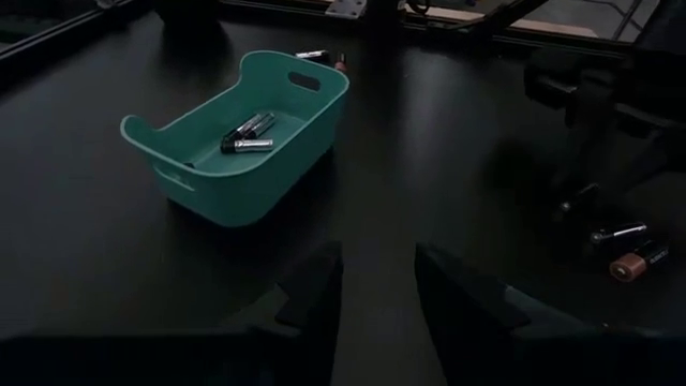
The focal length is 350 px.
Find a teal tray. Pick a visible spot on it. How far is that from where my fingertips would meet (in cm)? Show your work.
Where the fingertips would meet: at (377, 256), depth ≈ 11.0 cm
Teal tray: at (234, 187), depth ≈ 19.7 cm
Forward = object depth - fingertip depth = 19.7 - 11.0 = 8.7 cm
Right of the fingertips ≈ -7.3 cm
Down from the fingertips ≈ -2.4 cm
Straight-line distance = √(forward² + right² + down²) = √(8.7² + (-7.3)² + (-2.4)²) = 11.6 cm
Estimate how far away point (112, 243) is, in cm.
22.3
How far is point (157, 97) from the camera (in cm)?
34.9
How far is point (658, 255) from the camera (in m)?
0.233
